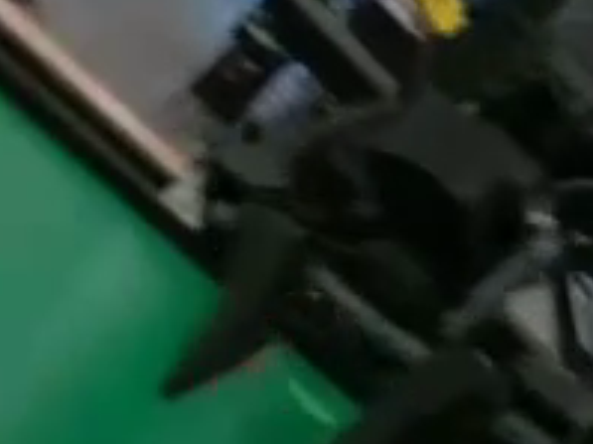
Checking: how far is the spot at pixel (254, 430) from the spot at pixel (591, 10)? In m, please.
approx. 0.304 meters

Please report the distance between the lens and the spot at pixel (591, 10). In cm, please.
approx. 49.5 centimeters

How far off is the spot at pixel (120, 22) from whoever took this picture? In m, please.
approx. 4.390 meters

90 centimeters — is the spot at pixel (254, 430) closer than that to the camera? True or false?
true

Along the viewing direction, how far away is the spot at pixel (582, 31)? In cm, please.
approx. 48.2 centimeters

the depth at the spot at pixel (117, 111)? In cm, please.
approx. 84.0 centimeters

